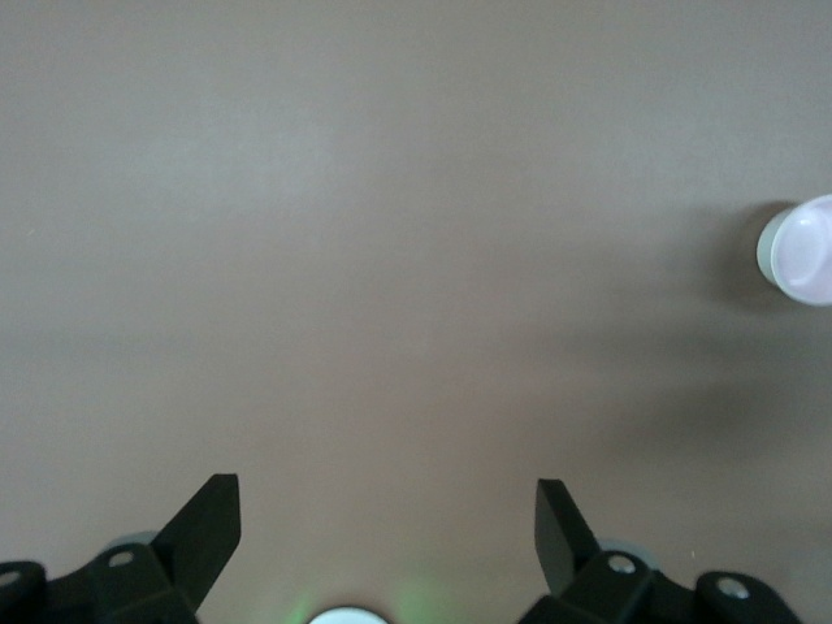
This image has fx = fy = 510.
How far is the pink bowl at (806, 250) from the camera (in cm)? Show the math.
Real size ≈ 10.6 cm
Edges: (793, 207), (793, 299)
Size in the image = 299 − 207 = 92 px
Depth = focal length × real size ÷ size in the image = 510 × 10.6 ÷ 92 = 58.8 cm
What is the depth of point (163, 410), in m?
0.66
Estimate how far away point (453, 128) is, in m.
0.58
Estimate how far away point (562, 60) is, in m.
0.56
